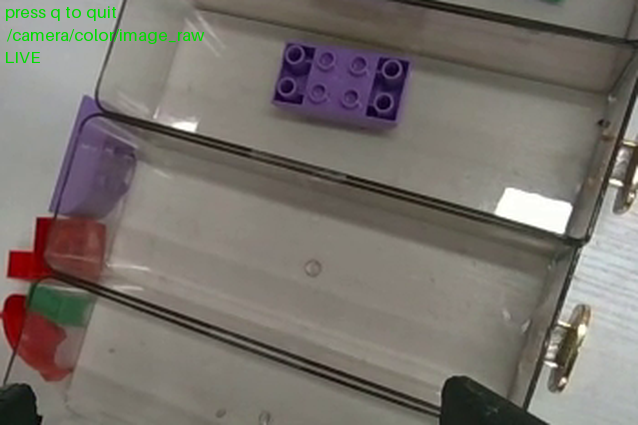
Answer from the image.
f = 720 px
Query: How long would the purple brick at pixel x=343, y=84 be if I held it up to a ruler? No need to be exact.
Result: It comes to about 0.06 metres.
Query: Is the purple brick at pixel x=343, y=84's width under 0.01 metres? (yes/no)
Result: No.
